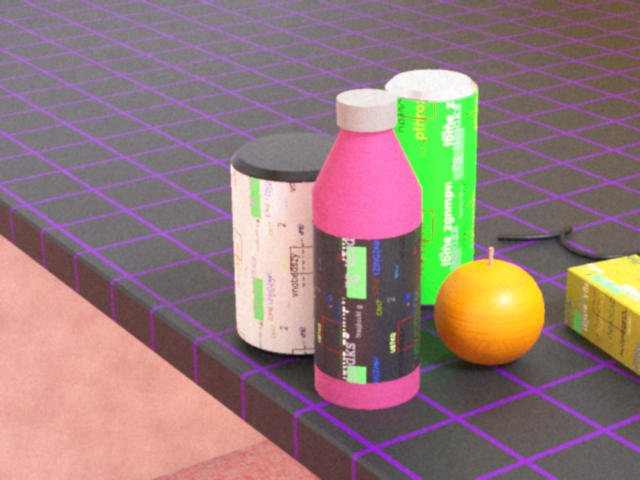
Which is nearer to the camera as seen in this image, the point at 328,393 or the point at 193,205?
the point at 328,393

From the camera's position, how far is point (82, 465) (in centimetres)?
207.7

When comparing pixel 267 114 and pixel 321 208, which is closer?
pixel 321 208

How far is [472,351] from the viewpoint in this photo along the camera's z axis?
79.2cm

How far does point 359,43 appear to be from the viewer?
146.0cm

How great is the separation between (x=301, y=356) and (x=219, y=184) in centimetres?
29.5

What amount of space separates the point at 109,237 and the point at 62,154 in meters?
0.184

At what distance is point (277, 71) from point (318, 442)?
67.1 centimetres

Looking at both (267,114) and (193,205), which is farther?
(267,114)

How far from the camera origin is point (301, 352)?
817 mm

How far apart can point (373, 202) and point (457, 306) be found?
0.310 ft

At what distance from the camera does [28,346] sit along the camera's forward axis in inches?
77.50

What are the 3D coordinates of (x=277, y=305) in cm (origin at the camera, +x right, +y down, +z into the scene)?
(-2.3, 3.6, 80.9)

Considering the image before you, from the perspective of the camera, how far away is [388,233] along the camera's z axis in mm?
733

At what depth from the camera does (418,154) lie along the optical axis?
842 mm

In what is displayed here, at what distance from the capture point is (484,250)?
965mm

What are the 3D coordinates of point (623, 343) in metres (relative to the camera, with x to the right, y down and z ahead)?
(0.165, 0.056, 0.807)

